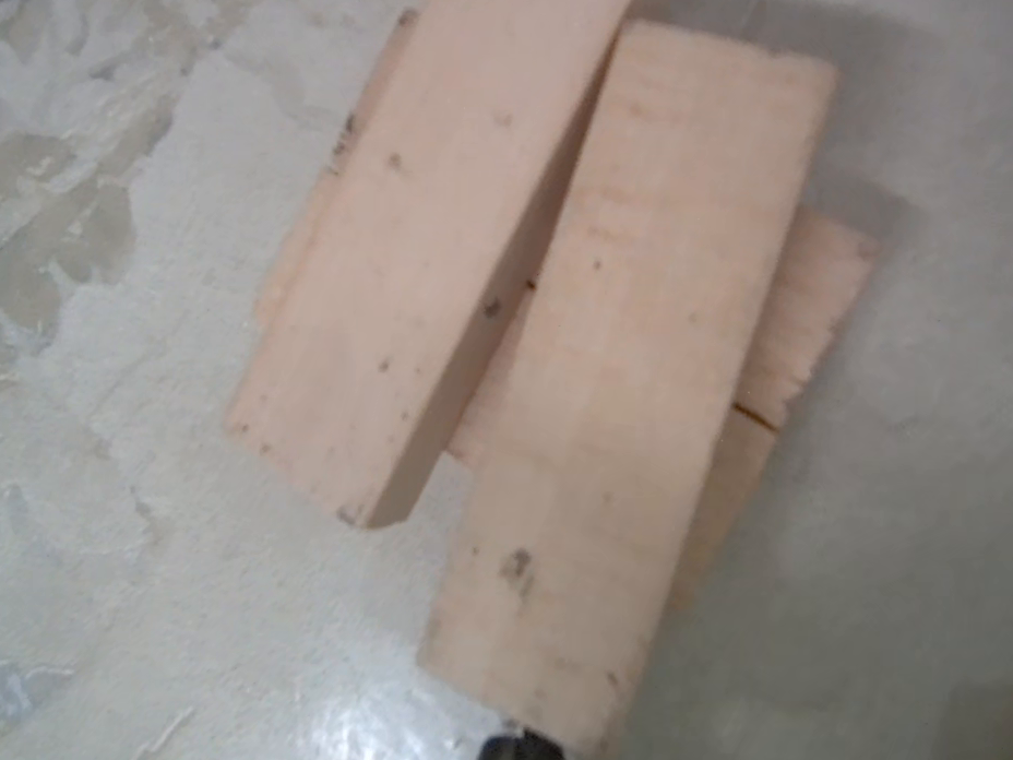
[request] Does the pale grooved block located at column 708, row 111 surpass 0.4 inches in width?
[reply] Yes.
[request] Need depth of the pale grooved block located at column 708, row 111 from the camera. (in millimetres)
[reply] 83 millimetres.
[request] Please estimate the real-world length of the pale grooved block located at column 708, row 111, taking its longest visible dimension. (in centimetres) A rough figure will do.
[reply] Around 7 centimetres long.
